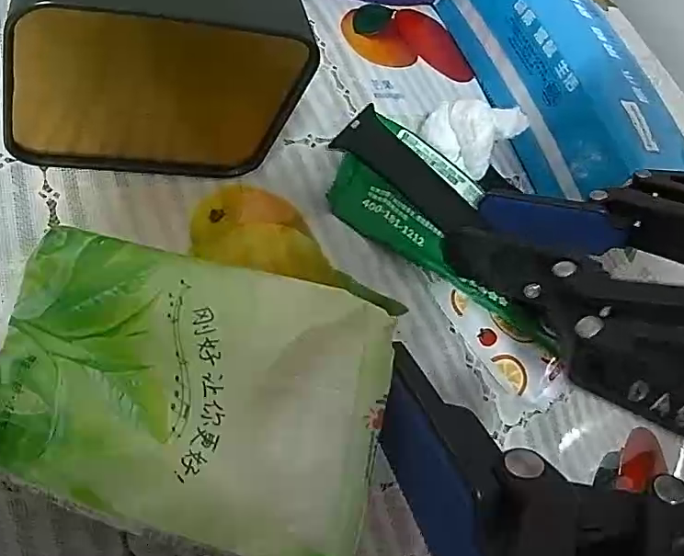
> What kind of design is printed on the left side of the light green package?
Green leaves
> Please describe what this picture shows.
A black and blue gripper is positioned over a table with a fruit-patterned covering, on which rest a light green package, a dark green packet, a crumpled white tissue, a blue box and a dark container with an amber-brown face.
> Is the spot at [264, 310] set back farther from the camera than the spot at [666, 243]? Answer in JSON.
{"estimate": false}
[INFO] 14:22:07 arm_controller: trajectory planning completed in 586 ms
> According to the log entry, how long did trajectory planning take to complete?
Trajectory planning took 586 ms to complete.
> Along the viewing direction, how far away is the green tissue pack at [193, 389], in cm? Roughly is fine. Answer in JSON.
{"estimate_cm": 10}
